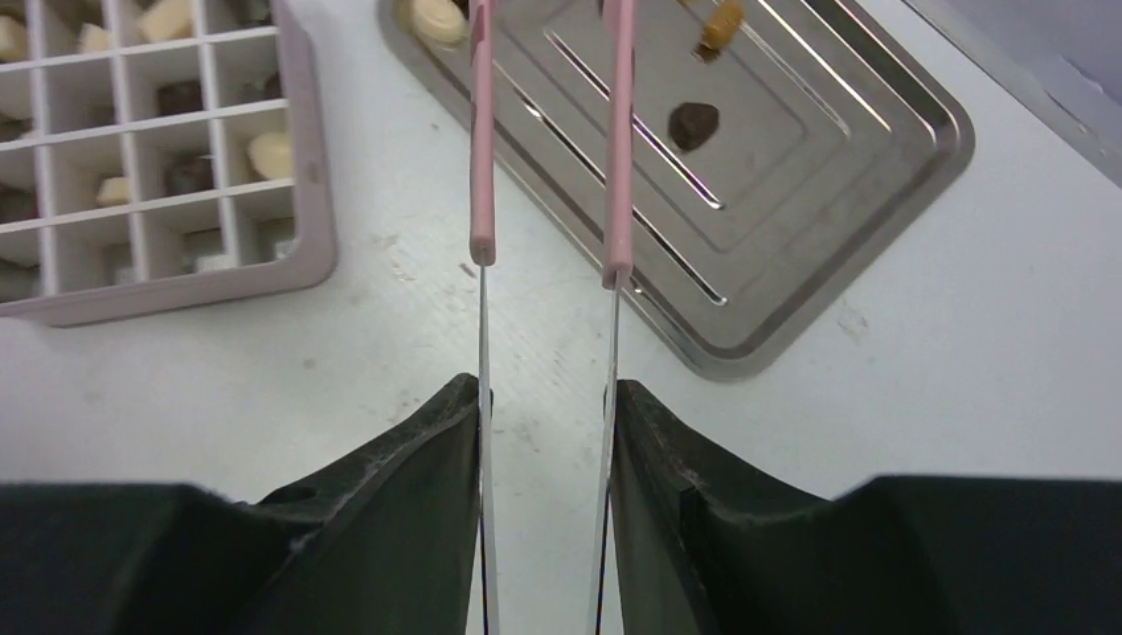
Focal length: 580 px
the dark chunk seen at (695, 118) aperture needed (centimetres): 3.2
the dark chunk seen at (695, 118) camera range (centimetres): 36.5
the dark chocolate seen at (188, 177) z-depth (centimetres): 32.6
